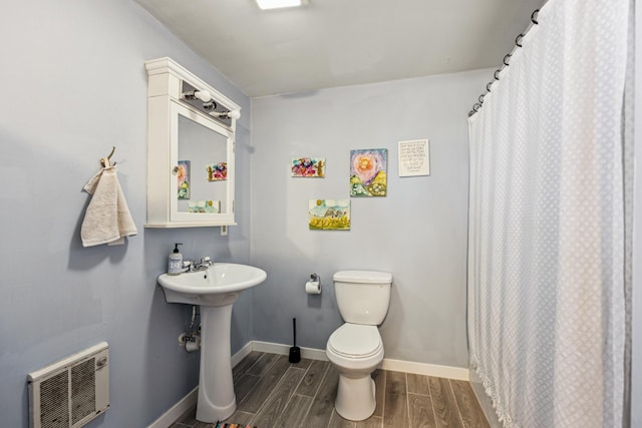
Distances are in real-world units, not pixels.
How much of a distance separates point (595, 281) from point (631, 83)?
54cm

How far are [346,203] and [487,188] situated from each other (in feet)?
3.32

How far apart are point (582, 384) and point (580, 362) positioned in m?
0.06

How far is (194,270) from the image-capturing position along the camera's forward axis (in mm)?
1680

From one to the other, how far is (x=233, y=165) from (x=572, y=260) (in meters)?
1.93

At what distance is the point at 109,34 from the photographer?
126 cm

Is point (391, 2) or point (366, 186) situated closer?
point (391, 2)

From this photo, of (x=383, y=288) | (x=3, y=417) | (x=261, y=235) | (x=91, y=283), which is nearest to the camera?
(x=3, y=417)

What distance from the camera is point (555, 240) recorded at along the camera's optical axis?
93 cm

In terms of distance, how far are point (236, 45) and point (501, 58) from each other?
1.81 meters

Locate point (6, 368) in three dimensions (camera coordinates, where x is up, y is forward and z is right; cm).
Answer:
(-54, 92, -110)

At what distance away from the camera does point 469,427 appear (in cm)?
157

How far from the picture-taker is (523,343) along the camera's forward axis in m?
1.12

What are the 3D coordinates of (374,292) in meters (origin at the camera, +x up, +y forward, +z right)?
(-0.59, 2.00, 0.41)

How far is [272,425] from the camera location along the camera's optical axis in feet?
5.16

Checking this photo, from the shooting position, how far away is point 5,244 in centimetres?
92

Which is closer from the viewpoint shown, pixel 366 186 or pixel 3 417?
pixel 3 417

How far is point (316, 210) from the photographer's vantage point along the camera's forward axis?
229 centimetres

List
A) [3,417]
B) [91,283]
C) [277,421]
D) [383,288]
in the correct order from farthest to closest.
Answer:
[383,288] → [277,421] → [91,283] → [3,417]

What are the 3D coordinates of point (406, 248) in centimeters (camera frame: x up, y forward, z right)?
(-27, 211, 69)

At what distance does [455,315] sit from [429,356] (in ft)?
1.28

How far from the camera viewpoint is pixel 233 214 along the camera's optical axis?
1996mm

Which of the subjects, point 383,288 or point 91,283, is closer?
point 91,283
